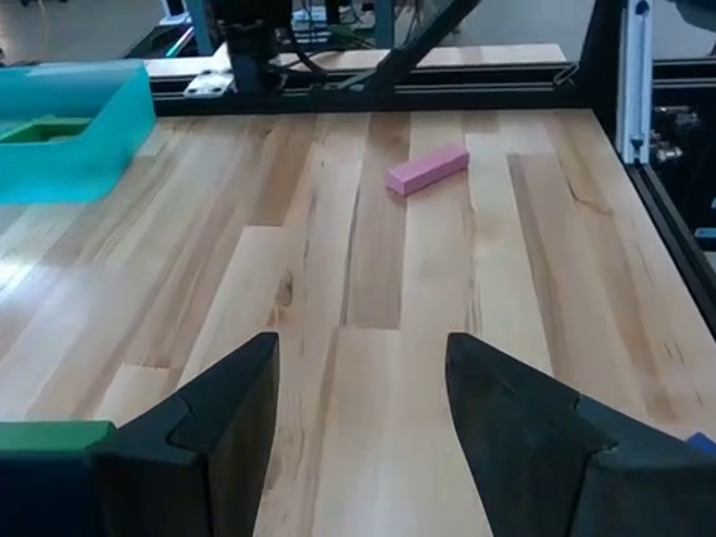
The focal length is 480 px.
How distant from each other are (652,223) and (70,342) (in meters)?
0.43

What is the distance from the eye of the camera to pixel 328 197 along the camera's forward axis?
1.388ft

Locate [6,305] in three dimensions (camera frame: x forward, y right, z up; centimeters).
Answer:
(34.5, -26.6, -2.8)

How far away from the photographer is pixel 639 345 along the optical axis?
295 millimetres

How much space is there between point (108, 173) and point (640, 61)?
49.3 cm

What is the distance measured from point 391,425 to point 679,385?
0.523 ft

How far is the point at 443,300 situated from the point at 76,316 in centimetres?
25.9

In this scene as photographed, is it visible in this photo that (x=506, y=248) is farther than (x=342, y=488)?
Yes

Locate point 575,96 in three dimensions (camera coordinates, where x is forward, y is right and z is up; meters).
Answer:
(0.505, 0.219, 0.175)

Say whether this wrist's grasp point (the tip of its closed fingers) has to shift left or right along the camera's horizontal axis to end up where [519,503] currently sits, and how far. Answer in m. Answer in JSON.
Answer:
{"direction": "right", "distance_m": 0.023}

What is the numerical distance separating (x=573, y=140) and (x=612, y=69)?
0.08m

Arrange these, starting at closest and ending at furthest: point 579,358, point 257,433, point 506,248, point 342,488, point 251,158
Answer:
point 257,433 → point 342,488 → point 579,358 → point 506,248 → point 251,158

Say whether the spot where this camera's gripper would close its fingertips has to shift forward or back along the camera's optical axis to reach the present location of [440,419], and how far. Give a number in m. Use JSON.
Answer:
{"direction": "forward", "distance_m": 0.155}

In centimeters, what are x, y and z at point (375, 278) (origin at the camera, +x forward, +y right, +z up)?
(34.6, 1.2, -0.7)

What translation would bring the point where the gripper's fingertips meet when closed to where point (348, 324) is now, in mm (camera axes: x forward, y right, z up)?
(207, -9, -17)

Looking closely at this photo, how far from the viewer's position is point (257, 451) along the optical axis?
0.268 feet

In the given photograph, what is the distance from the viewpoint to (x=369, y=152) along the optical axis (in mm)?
472

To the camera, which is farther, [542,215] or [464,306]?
[542,215]

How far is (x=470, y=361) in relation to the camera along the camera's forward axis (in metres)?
0.09

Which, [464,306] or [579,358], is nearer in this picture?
[579,358]

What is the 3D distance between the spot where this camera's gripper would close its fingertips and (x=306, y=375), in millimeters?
188

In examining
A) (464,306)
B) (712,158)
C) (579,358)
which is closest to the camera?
(579,358)

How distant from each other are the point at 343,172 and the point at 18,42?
4149mm

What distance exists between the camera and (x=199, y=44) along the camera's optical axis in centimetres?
161.9

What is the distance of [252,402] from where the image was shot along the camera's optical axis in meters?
0.08

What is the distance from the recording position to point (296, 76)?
0.55 metres

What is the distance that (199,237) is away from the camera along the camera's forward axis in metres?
0.39
